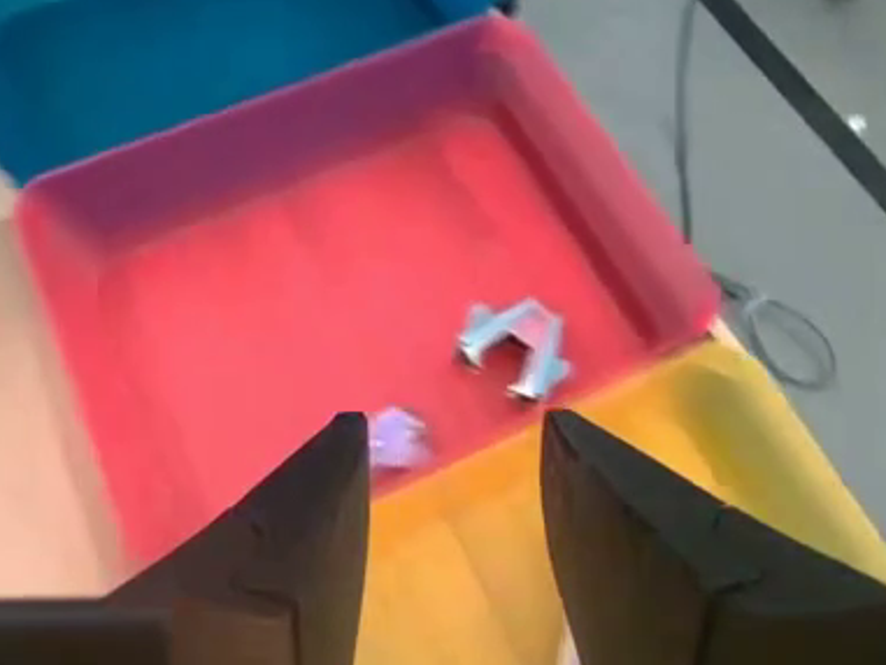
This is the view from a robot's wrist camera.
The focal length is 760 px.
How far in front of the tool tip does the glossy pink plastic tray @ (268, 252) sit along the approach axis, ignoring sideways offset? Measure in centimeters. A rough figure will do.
Approximately 28 centimeters.
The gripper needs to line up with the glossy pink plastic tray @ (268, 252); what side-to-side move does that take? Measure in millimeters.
Left by 73 millimeters.
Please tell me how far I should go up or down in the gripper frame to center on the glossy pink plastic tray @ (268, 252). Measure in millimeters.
Down by 50 millimeters.
